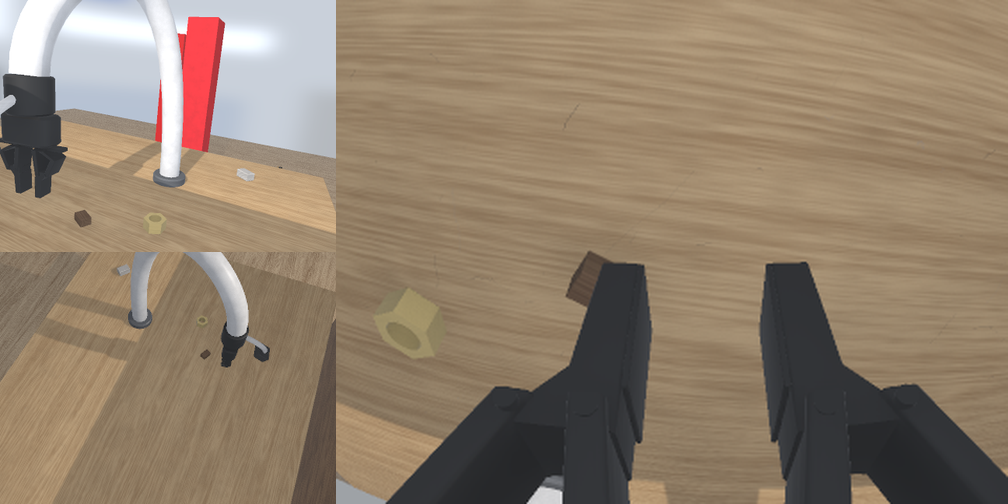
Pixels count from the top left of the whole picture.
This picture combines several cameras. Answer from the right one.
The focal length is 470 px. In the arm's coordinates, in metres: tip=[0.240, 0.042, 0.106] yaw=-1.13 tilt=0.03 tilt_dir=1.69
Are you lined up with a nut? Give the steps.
Nut: at (415, 317)
Spot straight below the gripper: (710, 150)
Offset right in the picture ~ -0.166 m
Offset up in the picture ~ -0.095 m
Picture right, in the arm's axes = (cos(yaw), sin(yaw)) = (cos(-1.13), sin(-1.13)) = (0.427, -0.904)
Picture up, in the arm's axes = (-sin(yaw), cos(yaw)) = (0.904, 0.427)
Move = offset right * picture right + offset up * picture up = -0.166 * (0.427, -0.904) + (-0.095) * (0.904, 0.427) = (-0.157, 0.109) m
New position = tip + move = (0.240, 0.042) + (-0.157, 0.109) = (0.083, 0.151) m
Length of the move = sqrt((-0.157)**2 + 0.109**2) = 0.191 m
Lined up (within 0.02 m)? 0.191 >= 0.02, so no
